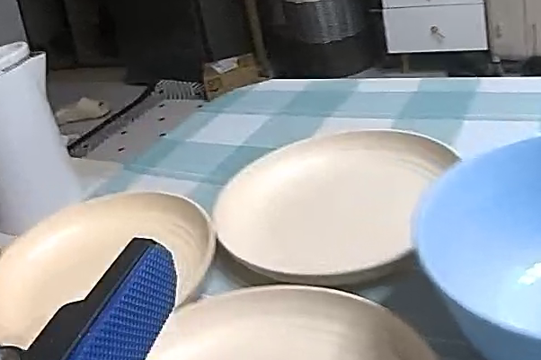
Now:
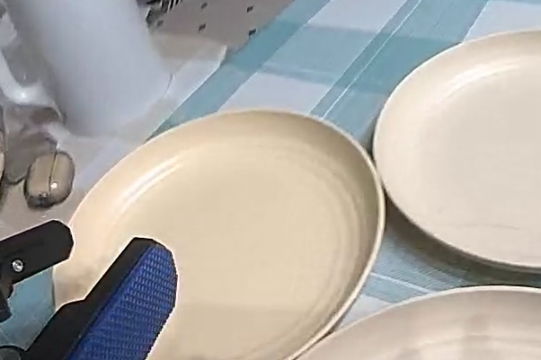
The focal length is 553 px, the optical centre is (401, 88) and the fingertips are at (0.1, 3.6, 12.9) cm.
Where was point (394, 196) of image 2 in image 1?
[230, 246]
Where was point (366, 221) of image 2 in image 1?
[207, 261]
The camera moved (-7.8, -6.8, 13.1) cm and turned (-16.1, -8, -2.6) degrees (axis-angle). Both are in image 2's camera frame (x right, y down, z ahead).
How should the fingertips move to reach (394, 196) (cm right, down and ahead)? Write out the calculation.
Same point in image 1: (230, 246)
Lens distortion: too large to triangulate
Estimated depth ≈ 32.0 cm
Right of the camera = (x − centre x) × depth / focal length = (394 − 401) × 32.0 / 553 = -0.4 cm
Down from the camera = (y − centre y) × depth / focal length = (196 − 88) × 32.0 / 553 = 6.2 cm
Offset = (right, down, depth) − fingertips = (-0.4, 6.2, 32.0) − (0.1, 3.6, 12.9) = (-0.5, 2.6, 19.1) cm
Between the fingers? no
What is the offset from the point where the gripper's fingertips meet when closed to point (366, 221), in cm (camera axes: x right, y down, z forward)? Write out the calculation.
Same point in image 1: (207, 261)
Lens distortion: too large to triangulate
Estimated depth ≈ 31.2 cm
Right of the camera ≈ -2.1 cm
Down from the camera ≈ 7.7 cm
Offset = (right, down, depth) − fingertips = (-2.1, 7.7, 31.2) − (0.1, 3.6, 12.9) = (-2.2, 4.1, 18.3) cm
Between the fingers? no
